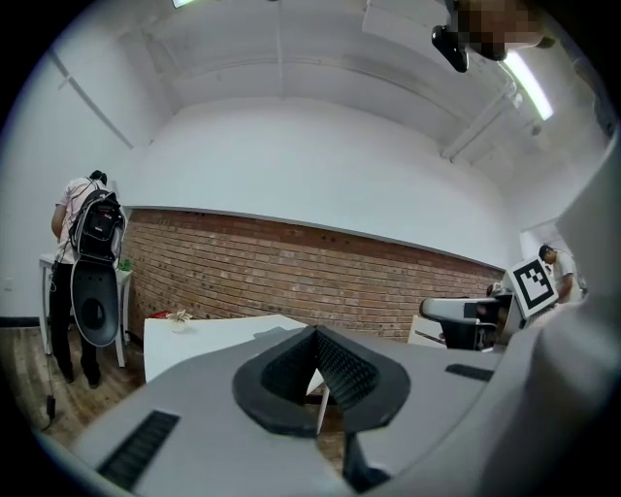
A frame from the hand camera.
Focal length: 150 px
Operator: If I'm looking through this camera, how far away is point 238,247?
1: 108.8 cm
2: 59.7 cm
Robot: 1
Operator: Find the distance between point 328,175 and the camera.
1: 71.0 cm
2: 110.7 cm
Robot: 2
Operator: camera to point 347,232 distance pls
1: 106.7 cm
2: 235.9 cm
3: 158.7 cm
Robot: 1
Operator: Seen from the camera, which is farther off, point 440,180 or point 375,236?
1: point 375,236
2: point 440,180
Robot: 2
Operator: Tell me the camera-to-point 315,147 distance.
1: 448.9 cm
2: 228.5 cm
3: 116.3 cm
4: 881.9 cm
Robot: 3
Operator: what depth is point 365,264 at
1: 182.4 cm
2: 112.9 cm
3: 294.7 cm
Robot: 2
